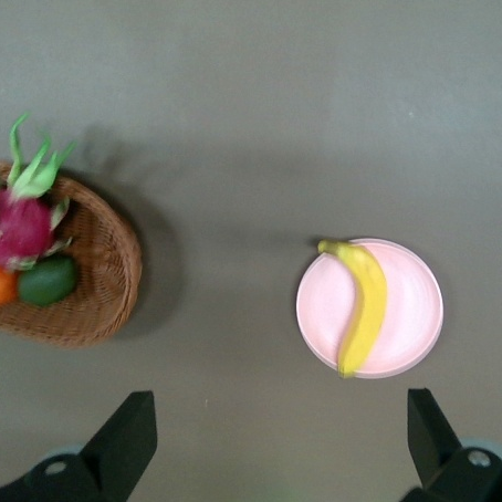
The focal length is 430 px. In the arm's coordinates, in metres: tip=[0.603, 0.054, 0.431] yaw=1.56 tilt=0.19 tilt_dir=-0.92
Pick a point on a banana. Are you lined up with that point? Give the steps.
Banana: at (369, 304)
Where the gripper would land: (345, 213)
Error right in the picture ≈ 0.034 m
Error up in the picture ≈ -0.113 m
Picture right, in the arm's axes = (cos(yaw), sin(yaw)) = (cos(1.56), sin(1.56)) = (0.011, 1.000)
Picture up, in the arm's axes = (-sin(yaw), cos(yaw)) = (-1.000, 0.011)
Move = error right × picture right + error up × picture up = 0.034 × (0.011, 1.000) + (-0.113) × (-1.000, 0.011) = (0.113, 0.033) m
Target = tip + move = (0.603, 0.054) + (0.113, 0.033) = (0.716, 0.087) m
Length of the move = √(0.113² + 0.033²) = 0.118 m
Lined up (within 0.02 m)? 0.118 ≥ 0.02, so no
